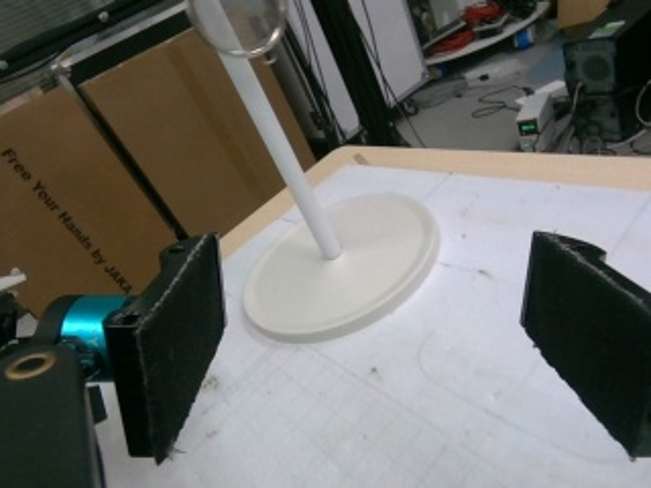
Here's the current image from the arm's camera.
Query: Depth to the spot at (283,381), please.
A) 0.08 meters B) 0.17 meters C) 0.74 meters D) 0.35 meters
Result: D)
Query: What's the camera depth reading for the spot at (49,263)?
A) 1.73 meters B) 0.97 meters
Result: A)
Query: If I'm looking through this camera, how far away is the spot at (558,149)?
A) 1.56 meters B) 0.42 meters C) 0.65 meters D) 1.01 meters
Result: A)
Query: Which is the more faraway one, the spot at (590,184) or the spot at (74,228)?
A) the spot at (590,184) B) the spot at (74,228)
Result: B)
